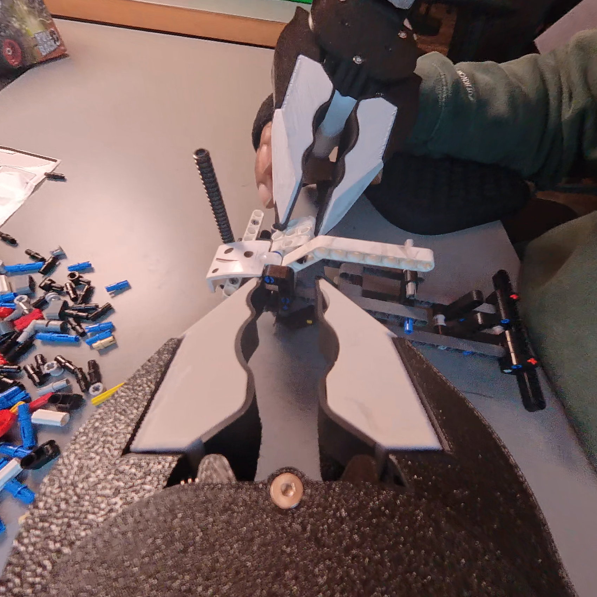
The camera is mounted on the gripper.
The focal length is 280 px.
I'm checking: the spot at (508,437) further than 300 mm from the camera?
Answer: No
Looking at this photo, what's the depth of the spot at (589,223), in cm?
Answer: Around 25.2 cm.
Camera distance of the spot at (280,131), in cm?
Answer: About 16.0 cm.
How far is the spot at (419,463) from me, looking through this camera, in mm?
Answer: I'd estimate 59 mm.
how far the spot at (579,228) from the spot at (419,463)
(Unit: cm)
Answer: Roughly 30.6 cm.
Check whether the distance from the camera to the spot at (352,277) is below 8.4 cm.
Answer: No
